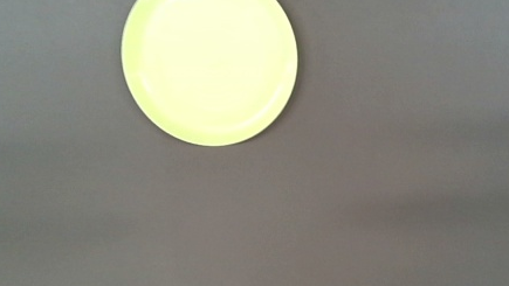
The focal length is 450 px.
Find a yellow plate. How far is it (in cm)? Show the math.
Position in the image: (208, 55)
Edge pixels: (121, 56), (297, 56)
Size in the image = 297 - 121 = 176 px
Real size ~ 18.8 cm
Depth = focal length * real size / size in the image = 450 * 18.8 / 176 = 48.1 cm
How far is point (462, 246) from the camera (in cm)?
56.2
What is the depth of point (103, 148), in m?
0.528
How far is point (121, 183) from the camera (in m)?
0.542
